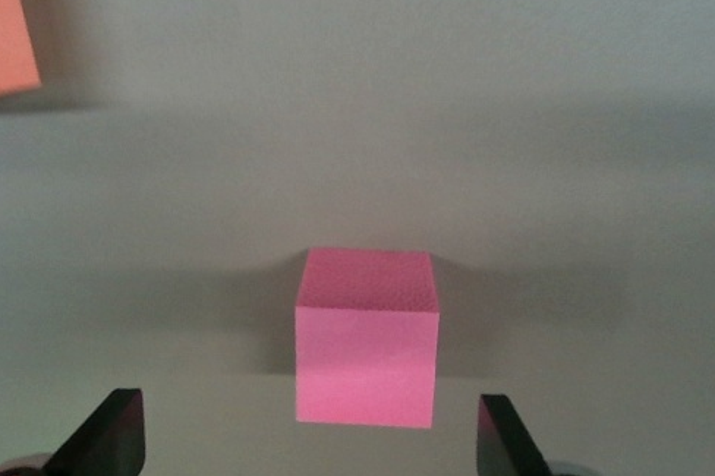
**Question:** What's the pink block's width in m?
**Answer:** 0.058 metres

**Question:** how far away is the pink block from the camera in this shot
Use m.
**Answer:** 0.232 metres

